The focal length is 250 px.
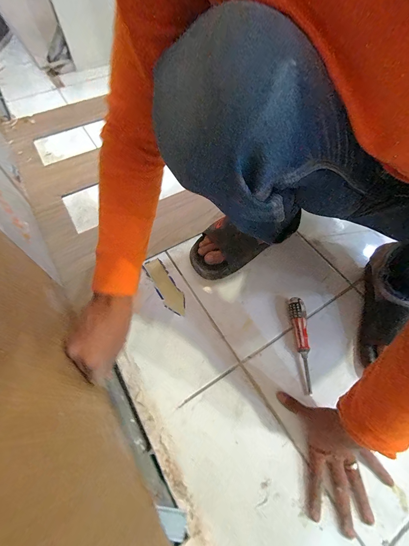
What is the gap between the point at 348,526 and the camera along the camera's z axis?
0.35 meters

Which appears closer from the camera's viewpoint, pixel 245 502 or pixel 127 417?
pixel 245 502

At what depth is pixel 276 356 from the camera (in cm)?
47.1

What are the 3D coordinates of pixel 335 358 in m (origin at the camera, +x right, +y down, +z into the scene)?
(0.242, 0.159, 0.463)

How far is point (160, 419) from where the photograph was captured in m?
0.42

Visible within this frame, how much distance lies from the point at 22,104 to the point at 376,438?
1322mm

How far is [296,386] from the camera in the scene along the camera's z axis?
1.453 feet

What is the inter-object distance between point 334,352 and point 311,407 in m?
0.11

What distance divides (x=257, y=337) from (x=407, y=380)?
25.9 cm

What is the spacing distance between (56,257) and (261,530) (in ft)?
2.00

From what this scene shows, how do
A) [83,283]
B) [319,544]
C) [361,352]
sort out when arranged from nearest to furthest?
[319,544]
[361,352]
[83,283]

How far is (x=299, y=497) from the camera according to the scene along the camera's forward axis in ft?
1.21

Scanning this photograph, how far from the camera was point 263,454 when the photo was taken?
39.8cm

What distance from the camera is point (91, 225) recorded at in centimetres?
62.0

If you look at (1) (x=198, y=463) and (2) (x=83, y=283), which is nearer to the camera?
(1) (x=198, y=463)

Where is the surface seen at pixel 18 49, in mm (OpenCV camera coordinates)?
(-891, -1072, 1200)

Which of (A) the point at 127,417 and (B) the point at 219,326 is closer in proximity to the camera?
(A) the point at 127,417

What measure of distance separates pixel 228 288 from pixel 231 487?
333 mm

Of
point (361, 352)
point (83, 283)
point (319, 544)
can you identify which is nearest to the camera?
point (319, 544)

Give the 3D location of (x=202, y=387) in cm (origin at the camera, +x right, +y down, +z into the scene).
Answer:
(-0.3, 20.3, 44.3)

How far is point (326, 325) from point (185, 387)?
0.978 feet

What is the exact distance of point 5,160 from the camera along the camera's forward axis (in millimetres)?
734

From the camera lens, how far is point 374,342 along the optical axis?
45.8cm
